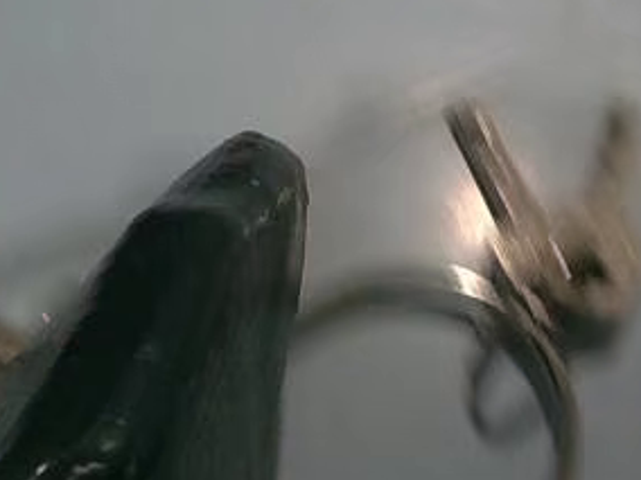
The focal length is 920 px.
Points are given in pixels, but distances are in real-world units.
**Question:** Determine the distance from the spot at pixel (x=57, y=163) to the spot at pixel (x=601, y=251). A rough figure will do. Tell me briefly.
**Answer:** 77 mm or so.

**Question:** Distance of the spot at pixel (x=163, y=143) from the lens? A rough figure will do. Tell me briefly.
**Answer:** About 138 mm from the camera.

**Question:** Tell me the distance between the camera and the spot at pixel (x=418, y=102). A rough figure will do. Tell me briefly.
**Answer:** Close to 139 mm.

